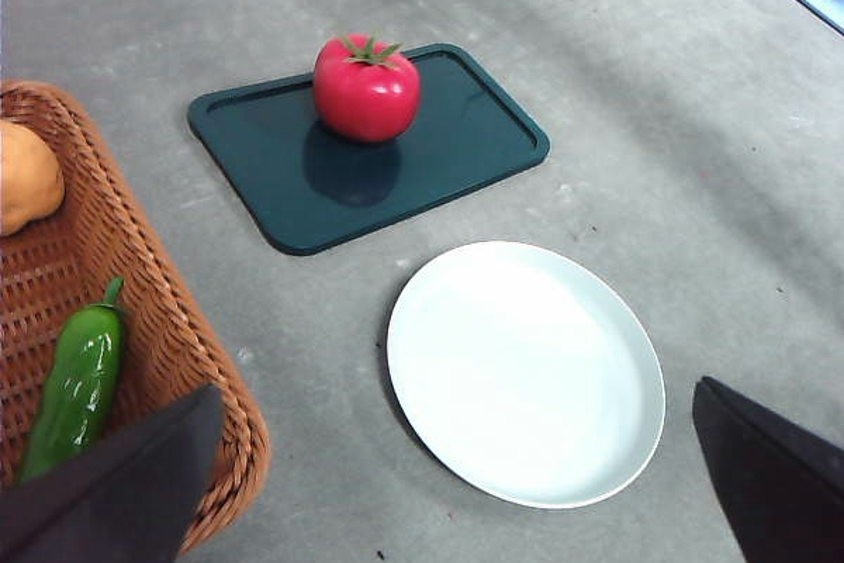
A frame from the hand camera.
to reach the tomato @ (367,83) the gripper should move how much each direction in its frame
A rough figure will do.
Answer:
71 mm left, 17 mm up and 386 mm forward in the gripper frame.
From fingertips to the green pepper @ (79,386), what's the distance? A rough figure will do.
Answer:
268 mm.
After going 220 mm forward, am I still short of the dark green tray @ (317,189)?
Answer:
yes
How far back from the lens is the wicker basket @ (61,262)? A rough figure will do.
Answer:
Somewhere near 383 mm.
Is the wicker basket @ (61,262) left or right of the gripper, and by how much? A rough figure will do.
Answer:
Around 239 mm left.
How far do the fingertips need to slide left or right to match up with the dark green tray @ (317,189)? A rough figure will do.
Answer:
My estimate is 108 mm left.
